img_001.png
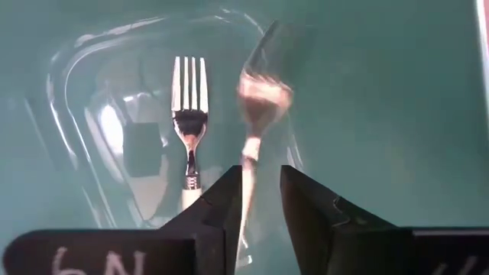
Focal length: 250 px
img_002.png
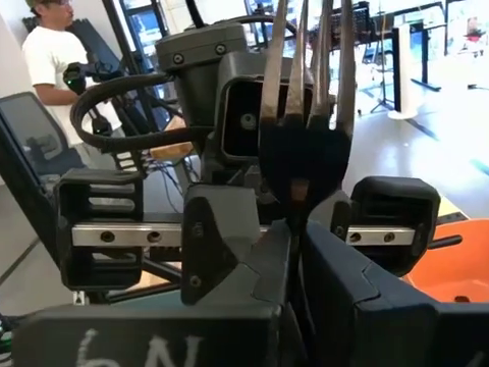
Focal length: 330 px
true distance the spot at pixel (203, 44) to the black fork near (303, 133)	13.3 cm
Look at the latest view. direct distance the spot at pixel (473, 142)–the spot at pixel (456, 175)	62.1 cm
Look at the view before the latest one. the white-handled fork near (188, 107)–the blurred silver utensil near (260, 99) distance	4.9 cm
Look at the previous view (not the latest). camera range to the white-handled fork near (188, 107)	16.9 cm
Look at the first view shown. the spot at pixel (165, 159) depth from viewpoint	17.2 cm
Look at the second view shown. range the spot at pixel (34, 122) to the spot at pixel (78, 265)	333.6 cm
